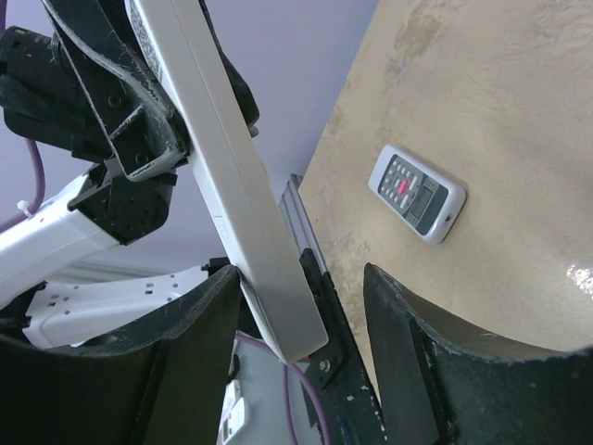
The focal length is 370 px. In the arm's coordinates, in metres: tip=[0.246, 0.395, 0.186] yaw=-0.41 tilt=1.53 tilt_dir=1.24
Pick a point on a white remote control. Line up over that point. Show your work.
White remote control: pixel (424, 198)
Where the gripper would land: (570, 328)
Offset right in the picture ≈ -0.061 m
Offset up in the picture ≈ 0.133 m
Picture right, in the arm's axes = (cos(yaw), sin(yaw)) = (cos(-0.41), sin(-0.41)) = (0.917, -0.399)
Picture up, in the arm's axes = (-sin(yaw), cos(yaw)) = (0.399, 0.917)
Move = offset right × picture right + offset up × picture up = -0.061 × (0.917, -0.399) + 0.133 × (0.399, 0.917) = (-0.003, 0.146) m
Target = tip + move = (0.246, 0.395) + (-0.003, 0.146) = (0.243, 0.541) m
Length of the move = √((-0.003)² + 0.146²) = 0.146 m
Lined up to begin with (within 0.02 m)? 0.146 ≥ 0.02, so no
